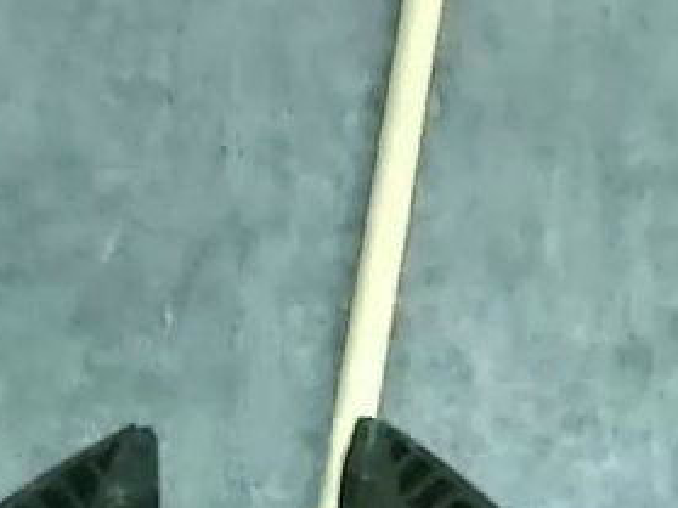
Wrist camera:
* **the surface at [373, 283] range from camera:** 0.159 metres
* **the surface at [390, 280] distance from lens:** 0.159 metres
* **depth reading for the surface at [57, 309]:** 0.153 metres
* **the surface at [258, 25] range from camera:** 0.166 metres
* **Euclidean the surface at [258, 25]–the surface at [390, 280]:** 0.044 metres
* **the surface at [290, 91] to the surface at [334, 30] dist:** 0.012 metres
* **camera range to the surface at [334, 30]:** 0.168 metres
